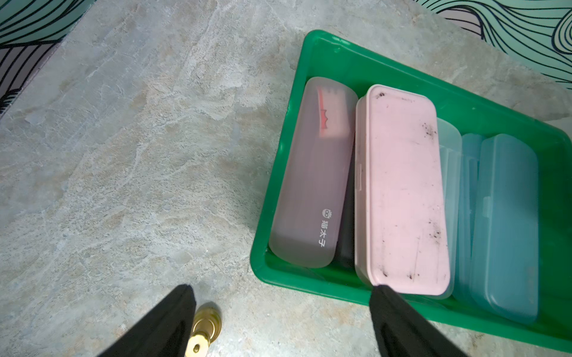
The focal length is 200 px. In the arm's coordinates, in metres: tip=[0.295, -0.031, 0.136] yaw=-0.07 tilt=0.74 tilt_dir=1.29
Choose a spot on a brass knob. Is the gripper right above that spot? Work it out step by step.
Brass knob: pixel (207, 324)
Where the gripper would land: (267, 269)
Error right in the image ~ -0.050 m
Error up in the image ~ -0.048 m
Image right, in the arm's axes = (cos(yaw), sin(yaw)) = (cos(-0.07), sin(-0.07)) = (0.998, -0.070)
Image up, in the arm's axes = (-sin(yaw), cos(yaw)) = (0.070, 0.998)
Move = error right * image right + error up * image up = -0.050 * (0.998, -0.070) + (-0.048) * (0.070, 0.998) = (-0.053, -0.044) m
Goal = tip + move = (0.295, -0.031) + (-0.053, -0.044) = (0.242, -0.075) m
Length of the move = sqrt((-0.053)**2 + (-0.044)**2) = 0.069 m
Lined up (within 0.02 m)? 0.069 >= 0.02, so no
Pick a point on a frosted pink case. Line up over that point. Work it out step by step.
Frosted pink case: pixel (402, 253)
Where the gripper would land: (267, 269)
Error right in the image ~ 0.132 m
Error up in the image ~ 0.008 m
Image right, in the arm's axes = (cos(yaw), sin(yaw)) = (cos(-0.07), sin(-0.07)) = (0.998, -0.070)
Image up, in the arm's axes = (-sin(yaw), cos(yaw)) = (0.070, 0.998)
Move = error right * image right + error up * image up = 0.132 * (0.998, -0.070) + 0.008 * (0.070, 0.998) = (0.132, -0.001) m
Goal = tip + move = (0.295, -0.031) + (0.132, -0.001) = (0.427, -0.032) m
Length of the move = sqrt(0.132**2 + (-0.001)**2) = 0.132 m
Lined up already (within 0.02 m)? 0.132 >= 0.02, so no
